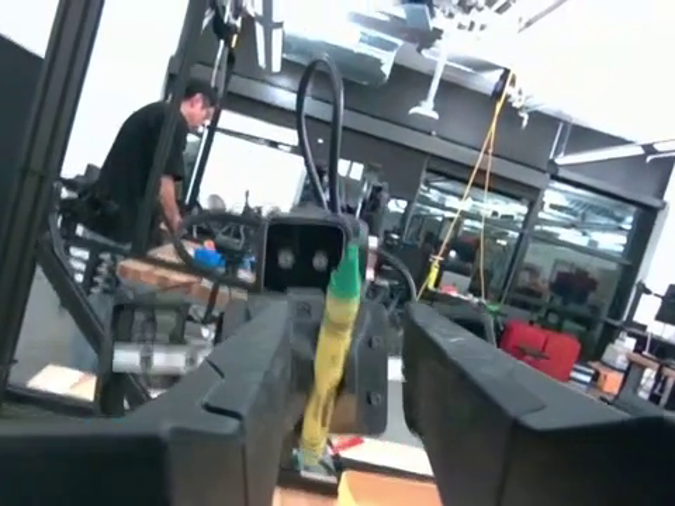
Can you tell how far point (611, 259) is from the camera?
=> 504 cm
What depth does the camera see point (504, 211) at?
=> 489 cm
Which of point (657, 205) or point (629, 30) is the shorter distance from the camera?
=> point (629, 30)
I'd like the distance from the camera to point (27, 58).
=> 322 cm
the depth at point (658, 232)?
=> 507 cm
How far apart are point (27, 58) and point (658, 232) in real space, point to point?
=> 615 cm
